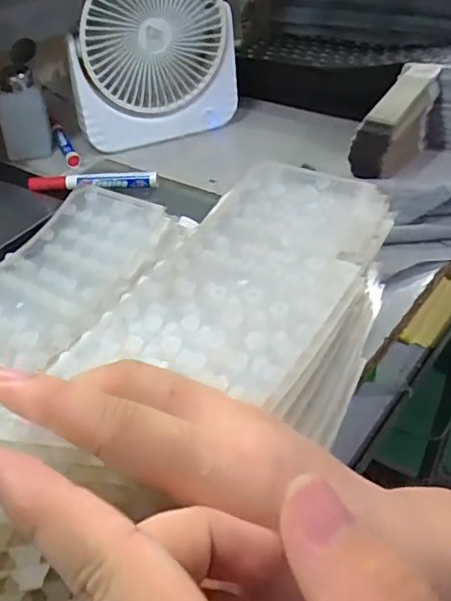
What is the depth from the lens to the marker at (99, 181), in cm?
60.9
